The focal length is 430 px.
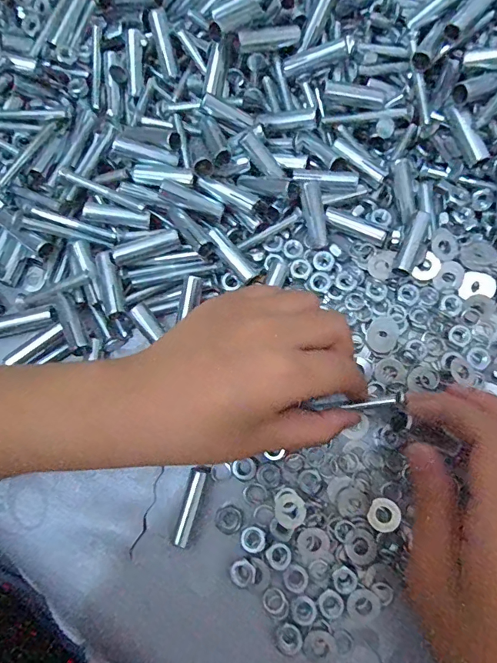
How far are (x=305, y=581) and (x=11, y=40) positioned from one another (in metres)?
0.378

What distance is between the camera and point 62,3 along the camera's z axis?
0.296m

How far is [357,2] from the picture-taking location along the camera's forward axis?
0.898 feet

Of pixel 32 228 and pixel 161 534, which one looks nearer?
pixel 161 534

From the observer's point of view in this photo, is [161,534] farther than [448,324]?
No

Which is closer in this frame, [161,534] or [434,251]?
[161,534]

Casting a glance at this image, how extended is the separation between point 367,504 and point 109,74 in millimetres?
316

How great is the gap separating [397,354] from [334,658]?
15.8cm

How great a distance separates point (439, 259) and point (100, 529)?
0.242 meters

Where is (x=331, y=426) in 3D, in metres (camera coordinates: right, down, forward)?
(0.044, 0.050, 0.227)

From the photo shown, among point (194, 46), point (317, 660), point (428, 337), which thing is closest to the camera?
point (317, 660)

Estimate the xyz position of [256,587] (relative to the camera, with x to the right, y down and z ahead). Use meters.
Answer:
(0.004, 0.130, 0.221)

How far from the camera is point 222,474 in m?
0.240

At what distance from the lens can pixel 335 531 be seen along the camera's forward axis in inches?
8.87

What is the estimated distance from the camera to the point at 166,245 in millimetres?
261

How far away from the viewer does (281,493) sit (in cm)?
22.9

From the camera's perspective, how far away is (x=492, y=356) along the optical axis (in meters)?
0.247

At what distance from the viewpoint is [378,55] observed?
0.878ft

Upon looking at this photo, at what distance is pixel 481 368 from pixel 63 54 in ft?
1.095

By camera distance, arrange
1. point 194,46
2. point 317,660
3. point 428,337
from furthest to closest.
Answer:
point 194,46
point 428,337
point 317,660

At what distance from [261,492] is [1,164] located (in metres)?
0.263

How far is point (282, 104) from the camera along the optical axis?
0.274 m

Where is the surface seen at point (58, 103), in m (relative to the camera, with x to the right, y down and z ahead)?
(-0.127, -0.153, 0.292)
